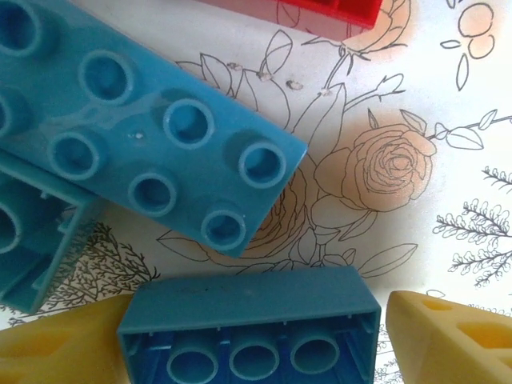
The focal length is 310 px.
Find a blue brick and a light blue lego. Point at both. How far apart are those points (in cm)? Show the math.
Blue brick: at (49, 215), depth: about 7.1 cm
Light blue lego: at (100, 112), depth: about 6.0 cm
Difference across the image: about 2.7 cm
Depth difference = 7.1 - 6.0 = 1.1 cm
Straight-line distance = sqrt(difference across the image^2 + depth difference^2) = sqrt(2.7^2 + 1.1^2) = 2.9 cm
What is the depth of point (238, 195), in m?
0.067
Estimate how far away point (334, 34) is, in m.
0.069
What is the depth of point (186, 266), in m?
0.095
